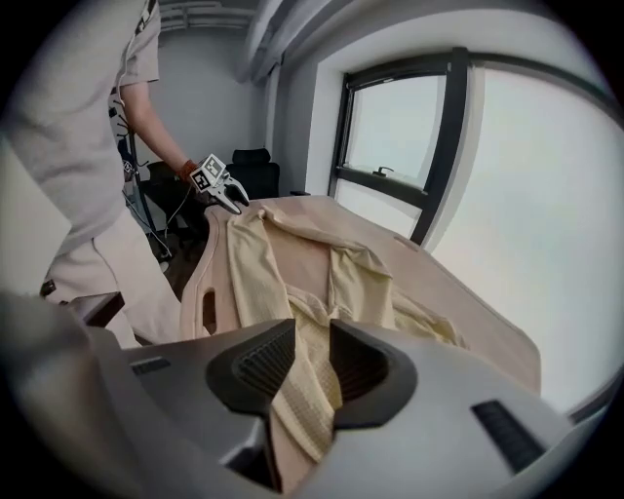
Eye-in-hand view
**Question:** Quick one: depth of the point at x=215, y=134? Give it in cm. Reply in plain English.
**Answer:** Roughly 139.8 cm from the viewpoint.

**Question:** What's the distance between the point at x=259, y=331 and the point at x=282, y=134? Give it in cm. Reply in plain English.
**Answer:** 195.0 cm

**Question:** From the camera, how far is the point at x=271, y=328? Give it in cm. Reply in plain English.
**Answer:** The camera is 8.6 cm from the point at x=271, y=328.

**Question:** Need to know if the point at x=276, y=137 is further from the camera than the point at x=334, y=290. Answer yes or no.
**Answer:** yes

